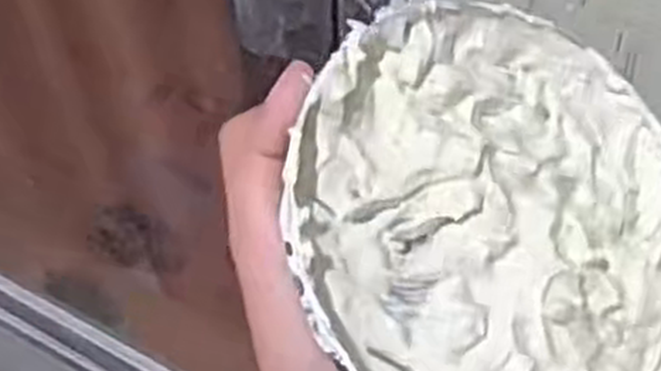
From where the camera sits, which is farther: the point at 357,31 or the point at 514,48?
the point at 514,48

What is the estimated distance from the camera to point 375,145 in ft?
1.030

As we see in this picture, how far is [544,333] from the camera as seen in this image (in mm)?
311

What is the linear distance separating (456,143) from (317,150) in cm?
4.6

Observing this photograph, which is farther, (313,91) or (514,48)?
(514,48)

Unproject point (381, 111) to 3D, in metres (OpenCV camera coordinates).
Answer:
(0.016, -0.023, 0.321)

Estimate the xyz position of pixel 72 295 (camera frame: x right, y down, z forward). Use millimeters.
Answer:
(-419, 178, 1657)

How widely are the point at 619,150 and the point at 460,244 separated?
3.21 inches

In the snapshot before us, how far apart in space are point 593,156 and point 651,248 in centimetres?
3.7

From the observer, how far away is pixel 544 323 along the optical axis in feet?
1.021

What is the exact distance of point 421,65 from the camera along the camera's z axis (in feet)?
1.070

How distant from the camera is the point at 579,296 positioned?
1.052 ft

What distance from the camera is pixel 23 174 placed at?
5.075 ft

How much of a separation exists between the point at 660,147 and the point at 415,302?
0.376 feet

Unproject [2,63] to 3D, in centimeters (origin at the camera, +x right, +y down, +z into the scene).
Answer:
(-46.4, -17.3, 144.1)

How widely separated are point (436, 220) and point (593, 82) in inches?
3.47

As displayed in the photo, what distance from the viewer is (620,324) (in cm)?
32.8

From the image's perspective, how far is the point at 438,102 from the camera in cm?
33.0

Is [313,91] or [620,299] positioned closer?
[313,91]

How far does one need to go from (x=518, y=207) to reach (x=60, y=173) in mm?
1334

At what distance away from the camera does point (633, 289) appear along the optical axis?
0.337 metres
